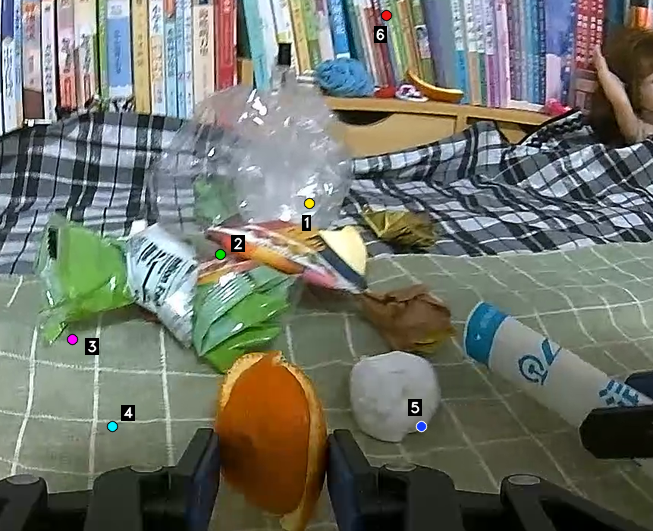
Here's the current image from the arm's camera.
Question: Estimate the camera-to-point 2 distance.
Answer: 0.261 m

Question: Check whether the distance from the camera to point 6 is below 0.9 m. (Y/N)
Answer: Y

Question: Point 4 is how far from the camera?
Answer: 0.205 m

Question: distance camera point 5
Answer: 0.220 m

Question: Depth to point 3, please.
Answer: 0.241 m

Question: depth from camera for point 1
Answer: 0.363 m

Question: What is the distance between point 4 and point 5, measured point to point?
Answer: 0.123 m

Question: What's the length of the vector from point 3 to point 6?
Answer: 0.548 m

